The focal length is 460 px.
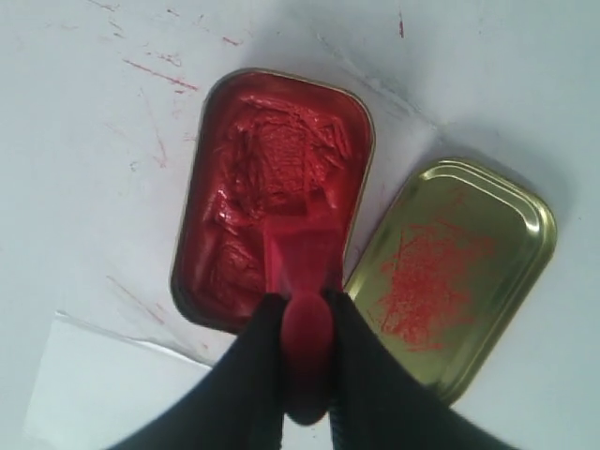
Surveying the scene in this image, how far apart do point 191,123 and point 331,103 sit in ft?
0.237

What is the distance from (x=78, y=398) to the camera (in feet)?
0.866

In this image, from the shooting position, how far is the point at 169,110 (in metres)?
0.236

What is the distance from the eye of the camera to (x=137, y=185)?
0.243m

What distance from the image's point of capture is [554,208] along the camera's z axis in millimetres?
241

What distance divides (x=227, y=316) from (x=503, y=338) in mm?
150

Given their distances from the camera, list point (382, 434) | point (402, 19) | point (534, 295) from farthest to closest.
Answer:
point (534, 295) → point (402, 19) → point (382, 434)

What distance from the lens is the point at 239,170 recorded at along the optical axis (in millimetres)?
229

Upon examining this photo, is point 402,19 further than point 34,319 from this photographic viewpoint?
No

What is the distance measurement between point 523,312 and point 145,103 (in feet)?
0.746

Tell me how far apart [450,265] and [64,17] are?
23.4cm

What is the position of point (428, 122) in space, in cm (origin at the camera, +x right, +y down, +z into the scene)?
(6.6, -4.2, 23.5)

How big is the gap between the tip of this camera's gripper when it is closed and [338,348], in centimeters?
3.0

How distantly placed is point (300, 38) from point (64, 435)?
25.7cm

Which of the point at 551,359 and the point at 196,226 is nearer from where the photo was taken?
the point at 196,226

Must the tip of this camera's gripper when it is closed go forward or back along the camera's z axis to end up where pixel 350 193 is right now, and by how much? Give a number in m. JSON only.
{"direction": "forward", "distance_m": 0.106}

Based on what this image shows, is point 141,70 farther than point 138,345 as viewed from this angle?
No

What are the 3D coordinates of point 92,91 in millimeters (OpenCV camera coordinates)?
(-105, -57, 236)

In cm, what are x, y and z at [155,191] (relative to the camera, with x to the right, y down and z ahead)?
(-7.6, -0.7, 24.3)

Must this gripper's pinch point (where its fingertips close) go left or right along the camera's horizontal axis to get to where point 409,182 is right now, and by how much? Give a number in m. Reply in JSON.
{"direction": "right", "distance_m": 0.055}

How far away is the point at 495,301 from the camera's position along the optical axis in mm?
249

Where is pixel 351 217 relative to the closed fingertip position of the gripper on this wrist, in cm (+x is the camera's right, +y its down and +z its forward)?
(2.4, -2.6, 10.6)

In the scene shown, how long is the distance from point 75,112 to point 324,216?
0.138 meters

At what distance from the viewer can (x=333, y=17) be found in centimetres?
22.7

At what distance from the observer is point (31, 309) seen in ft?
0.841

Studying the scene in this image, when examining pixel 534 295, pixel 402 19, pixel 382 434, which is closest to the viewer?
pixel 382 434

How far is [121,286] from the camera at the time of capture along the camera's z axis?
25.2 cm
